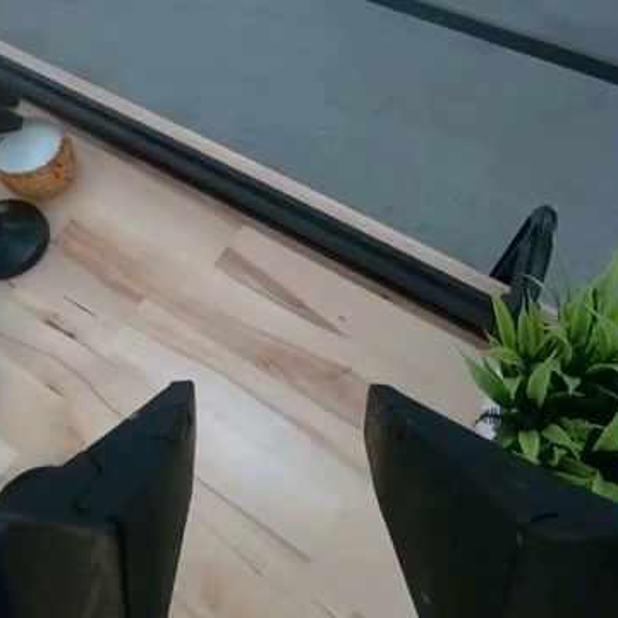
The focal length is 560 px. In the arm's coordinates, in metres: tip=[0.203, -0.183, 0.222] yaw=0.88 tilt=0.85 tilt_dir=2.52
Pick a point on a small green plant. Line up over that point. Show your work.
Small green plant: pixel (608, 387)
Going straight down, the gripper lands at: (281, 536)
Offset right in the picture ≈ 0.128 m
Offset up in the picture ≈ 0.040 m
Picture right, in the arm's axes = (cos(yaw), sin(yaw)) = (cos(0.88), sin(0.88)) = (0.637, 0.771)
Picture up, in the arm's axes = (-sin(yaw), cos(yaw)) = (-0.771, 0.637)
Move = offset right × picture right + offset up × picture up = 0.128 × (0.637, 0.771) + 0.040 × (-0.771, 0.637) = (0.051, 0.124) m
Goal = tip + move = (0.203, -0.183) + (0.051, 0.124) = (0.254, -0.059) m
Length of the move = √(0.051² + 0.124²) = 0.134 m
Lined up before moving (within 0.02 m)? 0.134 ≥ 0.02, so no
